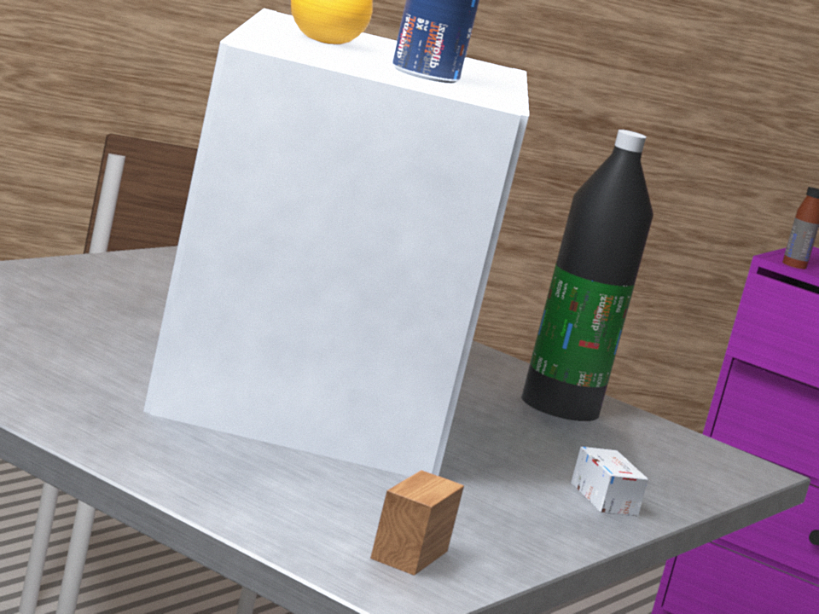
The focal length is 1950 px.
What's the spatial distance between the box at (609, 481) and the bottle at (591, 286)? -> about 30 cm
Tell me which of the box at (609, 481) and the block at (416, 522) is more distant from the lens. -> the box
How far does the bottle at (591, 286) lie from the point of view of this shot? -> about 206 cm
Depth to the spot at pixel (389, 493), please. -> about 158 cm
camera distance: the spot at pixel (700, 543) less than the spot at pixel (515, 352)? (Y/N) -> Y
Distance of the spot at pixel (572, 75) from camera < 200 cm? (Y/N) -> N
